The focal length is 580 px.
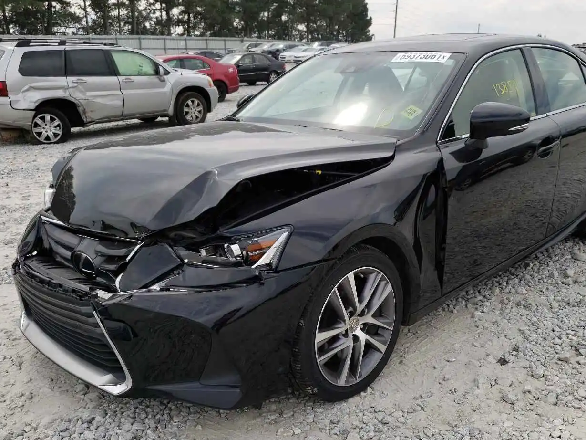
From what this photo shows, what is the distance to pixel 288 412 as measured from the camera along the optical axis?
273 centimetres

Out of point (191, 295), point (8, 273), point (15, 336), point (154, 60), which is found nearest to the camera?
point (191, 295)

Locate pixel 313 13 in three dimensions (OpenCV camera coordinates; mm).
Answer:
(2449, -24830, 70235)

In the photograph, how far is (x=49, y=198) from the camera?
2.97m

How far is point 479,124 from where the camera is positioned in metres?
3.03

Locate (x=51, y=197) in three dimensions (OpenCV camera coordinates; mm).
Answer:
(-1205, -111, 2934)

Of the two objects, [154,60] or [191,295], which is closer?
[191,295]

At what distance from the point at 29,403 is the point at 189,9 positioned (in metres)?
55.1

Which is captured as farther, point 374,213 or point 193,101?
point 193,101

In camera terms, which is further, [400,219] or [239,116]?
[239,116]

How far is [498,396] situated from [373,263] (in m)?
0.97

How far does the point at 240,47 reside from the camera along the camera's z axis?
4764 cm

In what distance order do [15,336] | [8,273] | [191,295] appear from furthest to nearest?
[8,273]
[15,336]
[191,295]

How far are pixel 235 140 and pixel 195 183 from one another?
25.5 inches

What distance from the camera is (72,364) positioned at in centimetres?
259

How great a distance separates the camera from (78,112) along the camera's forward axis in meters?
10.8

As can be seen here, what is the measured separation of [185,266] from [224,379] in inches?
19.0

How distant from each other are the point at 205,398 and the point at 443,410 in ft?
3.85

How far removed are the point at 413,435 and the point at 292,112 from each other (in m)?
2.10

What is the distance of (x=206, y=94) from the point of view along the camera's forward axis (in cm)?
1279

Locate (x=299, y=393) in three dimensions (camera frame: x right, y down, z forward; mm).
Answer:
(31, 806, 2639)

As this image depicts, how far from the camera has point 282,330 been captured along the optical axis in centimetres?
237

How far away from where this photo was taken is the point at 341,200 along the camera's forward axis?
2.57 m
